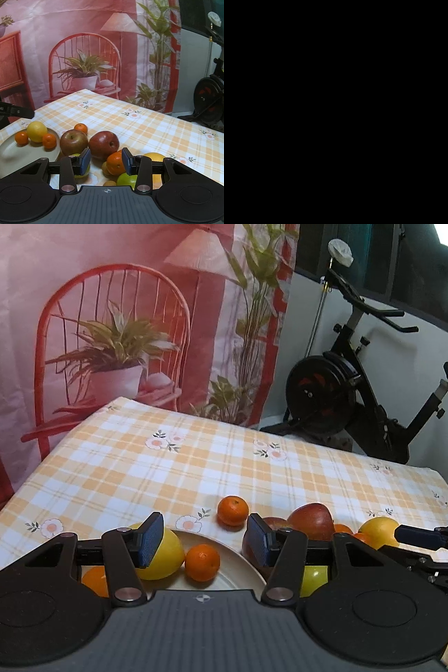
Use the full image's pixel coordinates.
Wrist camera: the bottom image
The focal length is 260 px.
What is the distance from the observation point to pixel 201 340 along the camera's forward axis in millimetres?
702

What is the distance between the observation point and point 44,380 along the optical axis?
1.358 ft

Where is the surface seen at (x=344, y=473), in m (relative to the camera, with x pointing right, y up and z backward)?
(0.229, -0.046, -0.452)

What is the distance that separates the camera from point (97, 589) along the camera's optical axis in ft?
0.573

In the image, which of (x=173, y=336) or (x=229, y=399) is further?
(x=229, y=399)

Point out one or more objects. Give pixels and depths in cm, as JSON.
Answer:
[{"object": "exercise bike", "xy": [365, 396], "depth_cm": 117.8}, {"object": "plate", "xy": [234, 560], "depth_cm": 24.0}, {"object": "lemon", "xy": [166, 556], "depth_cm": 20.7}, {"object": "orange checked cloth", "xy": [209, 458], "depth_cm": 41.6}, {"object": "printed backdrop", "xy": [106, 327], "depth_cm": 46.6}, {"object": "loose mandarin", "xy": [233, 511], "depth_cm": 29.4}]

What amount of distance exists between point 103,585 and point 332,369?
1.390m

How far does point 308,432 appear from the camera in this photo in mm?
1516

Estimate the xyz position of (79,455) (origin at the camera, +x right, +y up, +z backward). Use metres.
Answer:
(-0.226, -0.010, -0.358)

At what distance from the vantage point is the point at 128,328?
1.667ft

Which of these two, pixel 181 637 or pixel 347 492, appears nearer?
pixel 181 637

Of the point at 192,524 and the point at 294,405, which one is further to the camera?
the point at 294,405

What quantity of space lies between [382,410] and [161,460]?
1.022 meters

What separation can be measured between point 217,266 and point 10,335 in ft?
1.804

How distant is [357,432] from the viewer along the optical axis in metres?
1.267

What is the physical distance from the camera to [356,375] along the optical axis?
1173 millimetres

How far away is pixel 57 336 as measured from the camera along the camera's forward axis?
0.390m

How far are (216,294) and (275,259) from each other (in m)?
0.324
